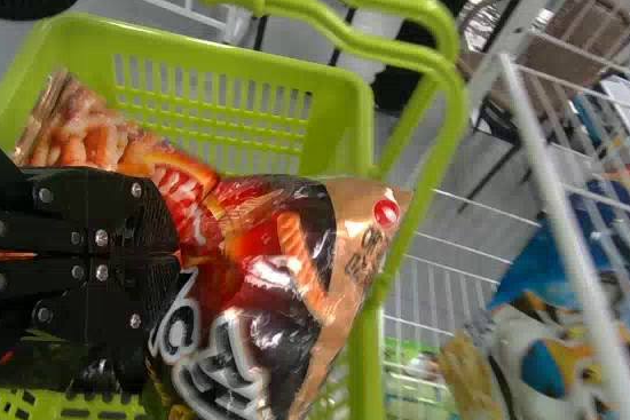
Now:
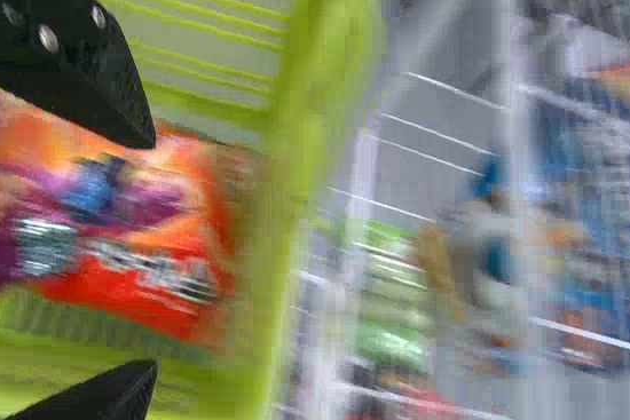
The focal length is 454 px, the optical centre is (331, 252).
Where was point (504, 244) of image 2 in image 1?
[549, 354]
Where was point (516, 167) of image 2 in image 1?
[580, 265]
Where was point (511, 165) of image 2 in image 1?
[574, 263]
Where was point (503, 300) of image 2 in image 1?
[558, 418]
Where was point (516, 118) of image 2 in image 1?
[566, 215]
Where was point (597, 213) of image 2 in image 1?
out of view
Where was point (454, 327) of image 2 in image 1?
out of view
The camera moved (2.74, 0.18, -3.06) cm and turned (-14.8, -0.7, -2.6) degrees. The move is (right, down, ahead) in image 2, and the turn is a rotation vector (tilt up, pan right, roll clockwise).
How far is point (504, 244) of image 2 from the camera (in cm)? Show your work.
Same point in image 1: (549, 354)
Lens distortion: small
Without the rotation = (549, 354) rotated by (14.8, 0.7, 2.6) degrees = (548, 245)
Shift in x = 548 - 504 = 44 px
Pixels from centre = 548 - 331 = 217 px
Depth = (focal length * move right - pixels from centre * move ahead) / shift = (454 * 2.74 - 217 * (-3.06)) / 44 = (1243.96 - (-664.02)) / 44 = 1907.98 / 44 = 43.4 cm
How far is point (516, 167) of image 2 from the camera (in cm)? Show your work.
Same point in image 1: (580, 265)
Lens distortion: small
Without the rotation = (580, 265) rotated by (14.8, 0.7, 2.6) degrees = (595, 158)
Shift in x = 595 - 516 = 79 px
Pixels from centre = 595 - 331 = 264 px
Depth = (focal length * move right - pixels from centre * move ahead) / shift = (454 * 2.74 - 264 * (-3.06)) / 79 = (1243.96 - (-807.84)) / 79 = 2051.8 / 79 = 26.0 cm
